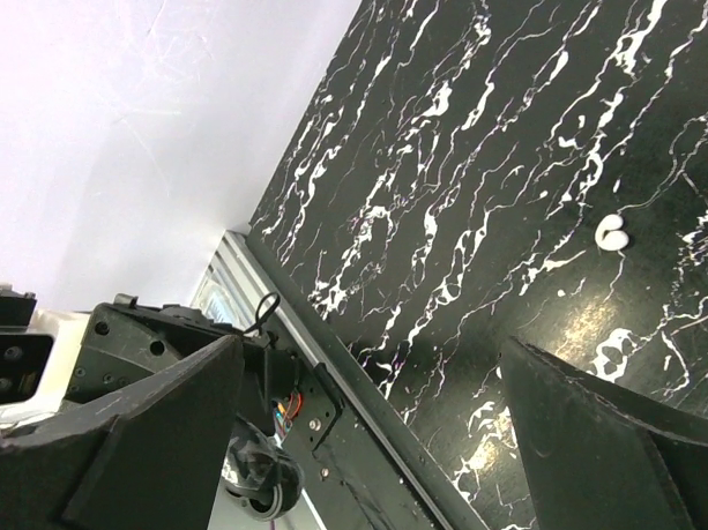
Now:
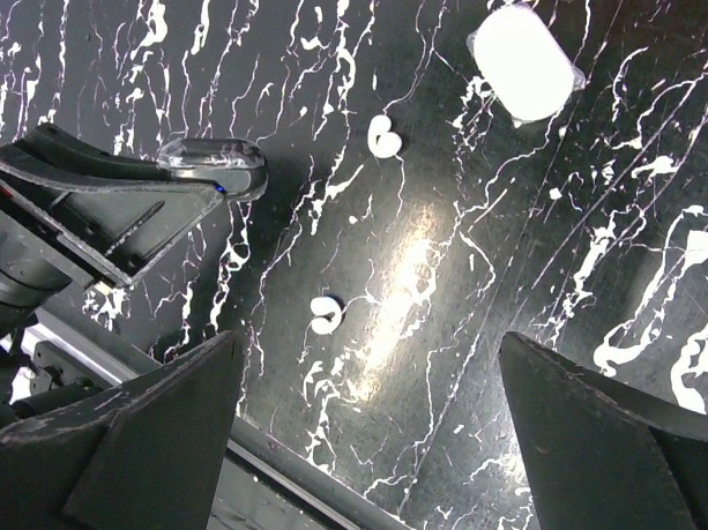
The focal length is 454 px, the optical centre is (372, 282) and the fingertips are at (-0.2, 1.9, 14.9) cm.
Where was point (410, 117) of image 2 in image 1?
[642, 222]
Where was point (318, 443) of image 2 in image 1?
[467, 472]
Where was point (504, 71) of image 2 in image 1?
out of view
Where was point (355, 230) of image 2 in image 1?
[560, 302]
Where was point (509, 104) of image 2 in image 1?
out of view
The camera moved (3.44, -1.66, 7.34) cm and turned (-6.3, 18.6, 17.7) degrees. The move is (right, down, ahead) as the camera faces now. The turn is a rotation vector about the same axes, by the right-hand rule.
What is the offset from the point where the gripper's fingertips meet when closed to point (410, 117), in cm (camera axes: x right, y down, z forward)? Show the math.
Match in image 1: (642, 222)
Lens distortion: small, but the point shifts too little to triangulate reliably
Estimated depth ≈ 30.2 cm
Right of the camera = (x − centre x) × depth ÷ focal length = (410 − 372) × 30.2 ÷ 454 = 2.5 cm
Down from the camera = (y − centre y) × depth ÷ focal length = (117 − 282) × 30.2 ÷ 454 = -11.0 cm
Offset = (right, down, depth) − fingertips = (2.5, -11.0, 30.2) − (-0.2, 1.9, 14.9) = (2.7, -12.9, 15.3) cm
Would the fingertips close on that exact spot? no
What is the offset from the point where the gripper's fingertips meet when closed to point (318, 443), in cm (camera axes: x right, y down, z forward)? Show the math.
Match in image 1: (467, 472)
Lens distortion: small
With the camera's turn undone = (467, 472) rotated by (6.3, -18.6, -17.7) degrees = (362, 398)
Parallax in y = 398 − 443 = -45 px
Pixels from centre = 398 − 282 = 116 px
Depth = (focal length × move down − pixels from centre × move ahead) ÷ parallax = (454 × (-1.66) − 116 × 7.34) ÷ (-45) = (-753.64 − 851.44) ÷ (-45) = -1605.08 ÷ (-45) = 35.7 cm
Right of the camera ≈ -4.3 cm
Down from the camera ≈ 12.8 cm
Offset = (right, down, depth) − fingertips = (-4.3, 12.8, 35.7) − (-0.2, 1.9, 14.9) = (-4.1, 10.9, 20.8) cm
Would the fingertips close on that exact spot? no
